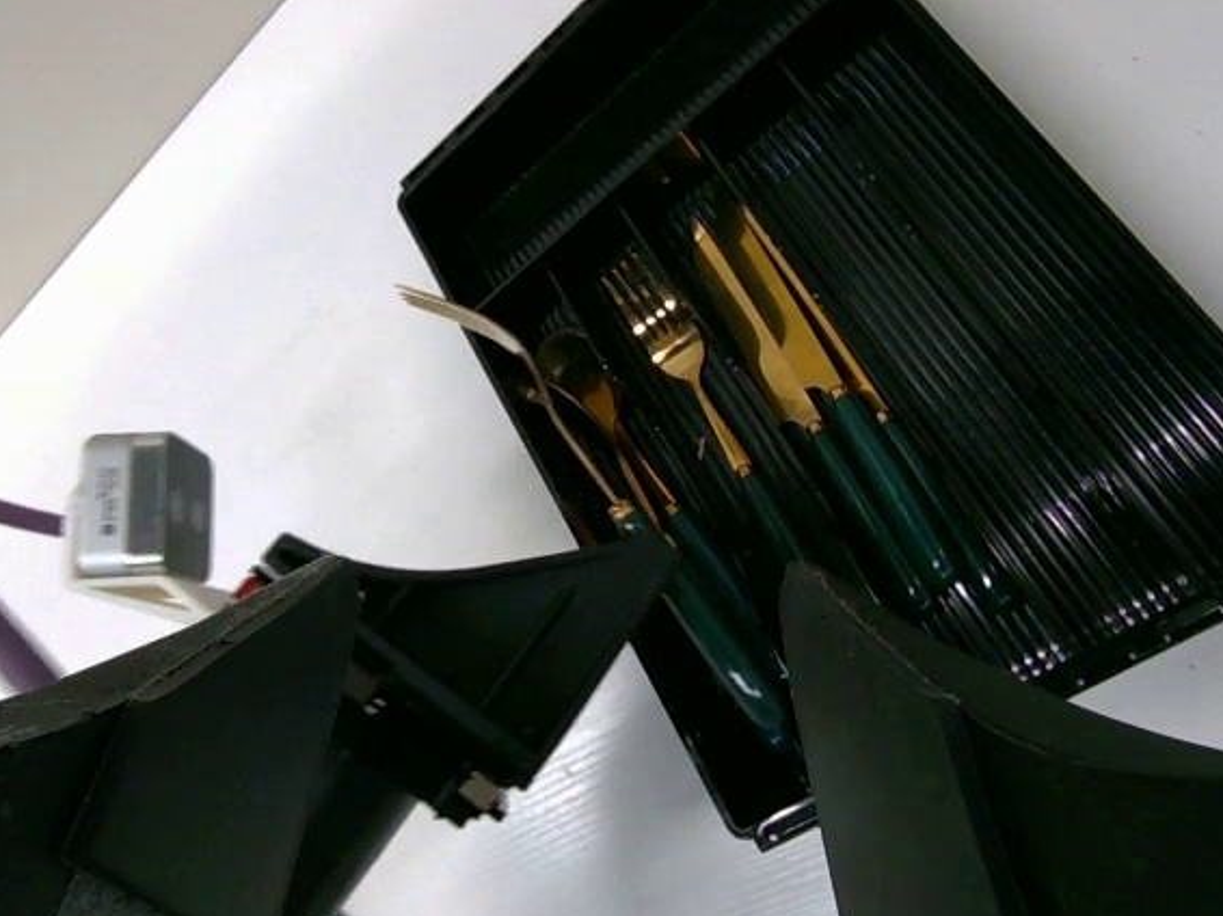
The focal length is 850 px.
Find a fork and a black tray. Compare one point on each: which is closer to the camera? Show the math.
Fork: pixel (657, 316), depth ~ 37.3 cm
Black tray: pixel (1070, 396), depth ~ 29.8 cm
Compare the depths: 29.8 < 37.3
Closer to the camera: black tray
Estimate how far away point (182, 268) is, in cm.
56.1
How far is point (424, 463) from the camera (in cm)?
44.5
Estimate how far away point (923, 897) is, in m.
0.085
